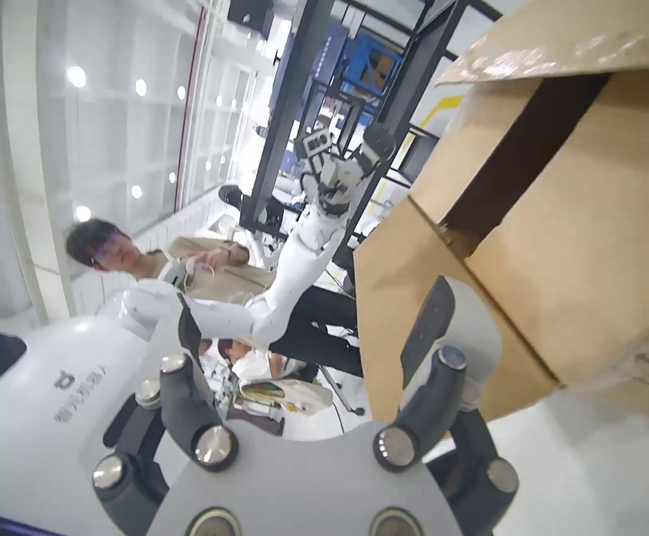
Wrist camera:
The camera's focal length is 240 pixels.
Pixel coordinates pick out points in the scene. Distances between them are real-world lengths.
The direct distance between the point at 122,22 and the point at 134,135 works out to 1.6 m.
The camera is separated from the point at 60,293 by 3.3 m.
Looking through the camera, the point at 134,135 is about 4.0 m away.
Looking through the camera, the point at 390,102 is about 0.9 m away.
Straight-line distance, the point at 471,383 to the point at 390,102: 1.1 m.
